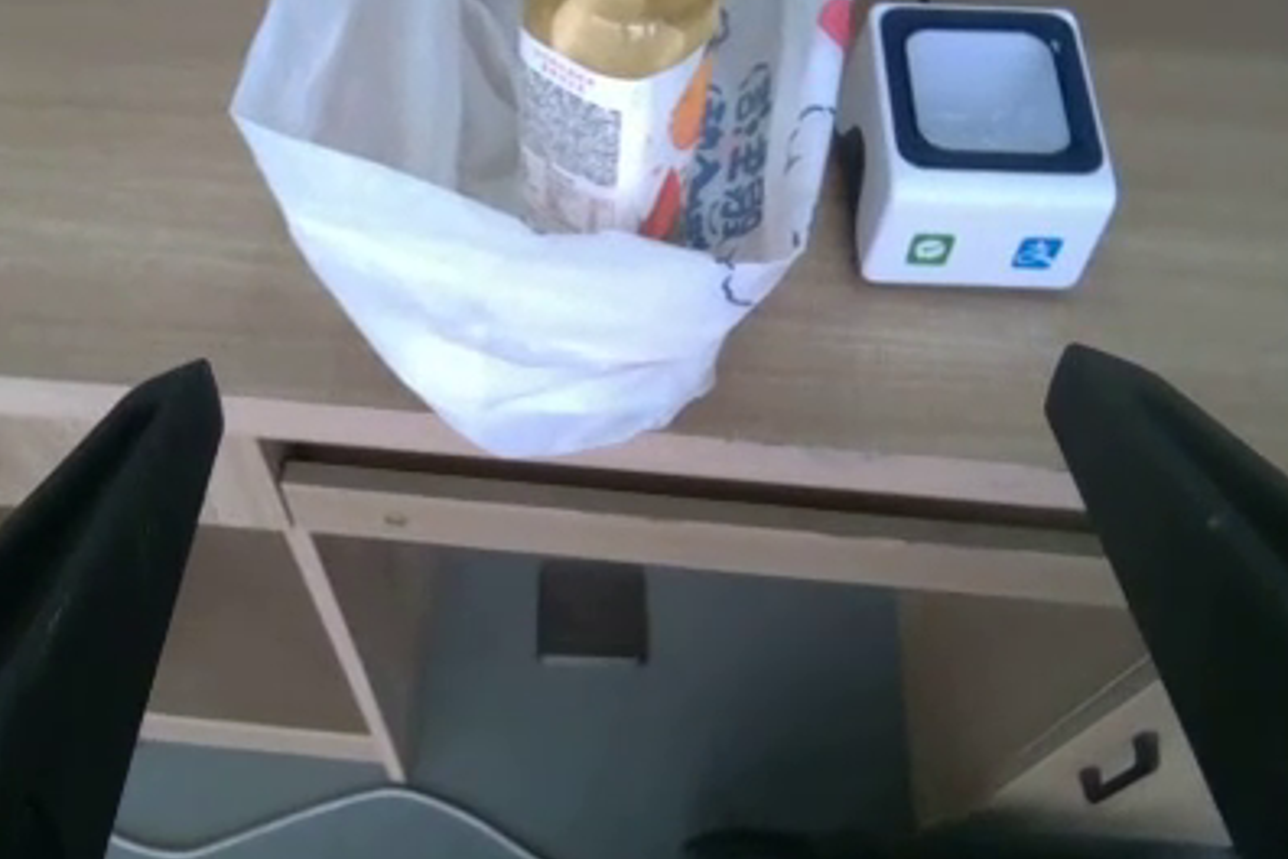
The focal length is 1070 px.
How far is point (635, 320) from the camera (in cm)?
37.6
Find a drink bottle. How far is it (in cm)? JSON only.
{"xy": [609, 27], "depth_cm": 34.8}
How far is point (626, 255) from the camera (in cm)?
36.7
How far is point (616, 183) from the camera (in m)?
0.398
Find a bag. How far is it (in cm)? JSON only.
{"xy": [502, 287], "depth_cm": 36.9}
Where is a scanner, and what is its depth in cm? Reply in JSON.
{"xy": [983, 141], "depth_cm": 43.9}
